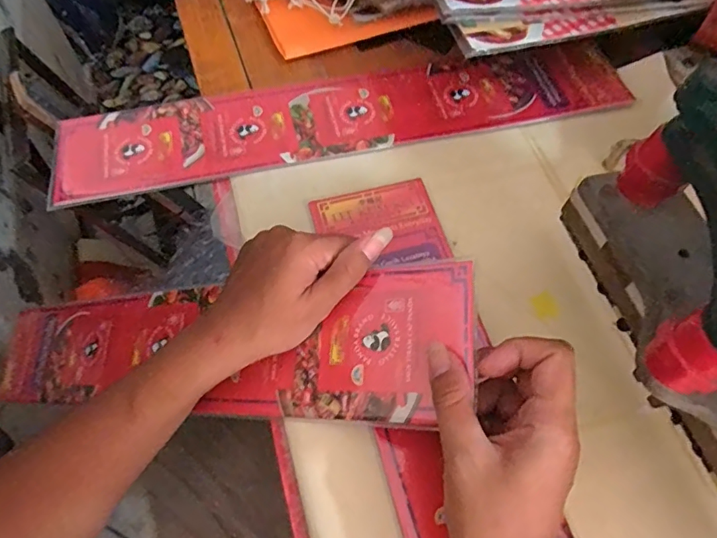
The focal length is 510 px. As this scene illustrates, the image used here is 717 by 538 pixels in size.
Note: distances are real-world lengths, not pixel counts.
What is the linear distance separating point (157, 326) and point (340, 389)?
7.92 inches

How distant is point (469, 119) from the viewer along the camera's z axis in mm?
503

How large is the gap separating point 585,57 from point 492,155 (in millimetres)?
168

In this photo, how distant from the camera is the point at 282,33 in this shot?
21.38 inches

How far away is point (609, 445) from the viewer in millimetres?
359

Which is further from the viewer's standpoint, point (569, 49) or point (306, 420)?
point (569, 49)

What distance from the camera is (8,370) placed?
58.5 cm

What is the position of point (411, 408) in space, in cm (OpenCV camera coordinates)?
(3.4, 8.9, 32.5)

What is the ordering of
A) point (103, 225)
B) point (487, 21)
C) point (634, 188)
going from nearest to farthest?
point (634, 188) < point (487, 21) < point (103, 225)

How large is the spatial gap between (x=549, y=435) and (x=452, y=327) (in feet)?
0.281

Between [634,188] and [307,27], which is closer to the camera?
[634,188]

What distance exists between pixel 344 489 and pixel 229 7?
1.732 ft

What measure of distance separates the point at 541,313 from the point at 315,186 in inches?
8.67

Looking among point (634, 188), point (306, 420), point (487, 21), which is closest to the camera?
point (634, 188)

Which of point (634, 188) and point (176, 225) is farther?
point (176, 225)

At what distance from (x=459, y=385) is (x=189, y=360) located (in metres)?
0.182

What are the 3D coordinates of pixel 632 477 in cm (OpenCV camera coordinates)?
(18.4, 14.0, 34.5)

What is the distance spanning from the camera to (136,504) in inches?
18.58

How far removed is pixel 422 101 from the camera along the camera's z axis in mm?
514

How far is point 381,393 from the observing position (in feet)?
1.106

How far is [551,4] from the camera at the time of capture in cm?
46.1

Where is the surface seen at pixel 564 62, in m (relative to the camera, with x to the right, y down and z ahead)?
(0.213, -0.214, 0.531)

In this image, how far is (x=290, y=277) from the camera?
34.5 cm
